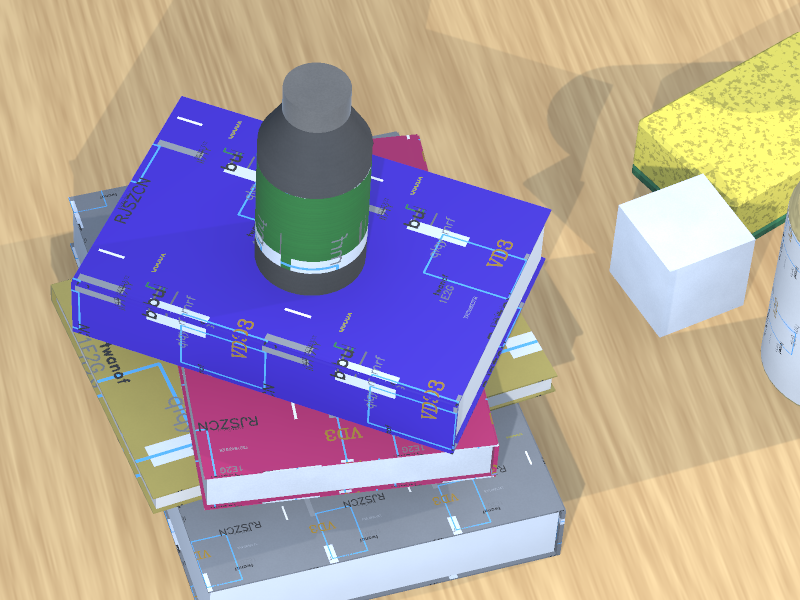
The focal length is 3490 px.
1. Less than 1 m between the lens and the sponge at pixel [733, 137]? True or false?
false
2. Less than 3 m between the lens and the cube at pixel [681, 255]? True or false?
true
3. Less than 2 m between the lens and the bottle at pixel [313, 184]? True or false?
true
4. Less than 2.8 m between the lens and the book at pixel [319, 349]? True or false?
true
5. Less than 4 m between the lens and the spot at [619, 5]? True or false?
true
